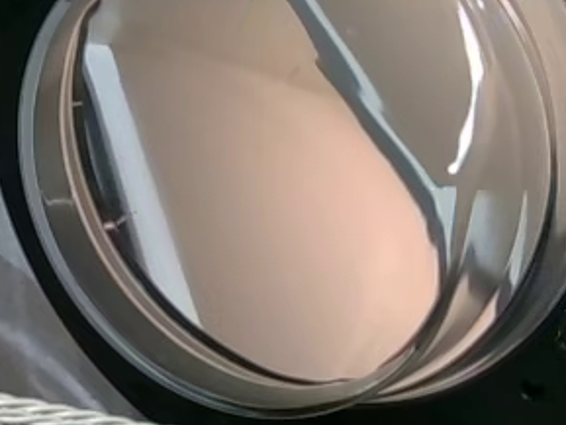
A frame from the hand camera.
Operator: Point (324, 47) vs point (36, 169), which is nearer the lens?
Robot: Point (324, 47)
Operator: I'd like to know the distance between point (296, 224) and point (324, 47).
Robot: 8.6 centimetres
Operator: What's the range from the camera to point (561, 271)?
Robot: 35.4 centimetres
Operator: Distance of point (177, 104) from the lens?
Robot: 38.1 centimetres
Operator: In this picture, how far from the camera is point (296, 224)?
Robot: 37.7 centimetres
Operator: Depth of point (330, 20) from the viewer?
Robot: 33.3 centimetres
